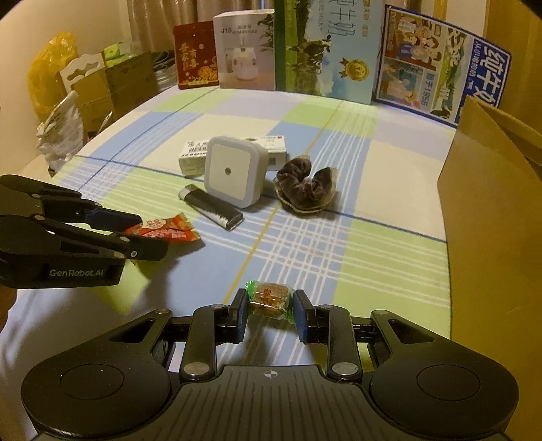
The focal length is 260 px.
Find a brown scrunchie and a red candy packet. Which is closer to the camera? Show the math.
Brown scrunchie: pixel (304, 195), depth ≈ 22.9 cm
Red candy packet: pixel (173, 230), depth ≈ 20.7 cm
Comparison: 20.7 < 22.9
Closer: red candy packet
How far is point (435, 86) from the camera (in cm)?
36.6
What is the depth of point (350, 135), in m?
0.349
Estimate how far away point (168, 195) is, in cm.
27.2
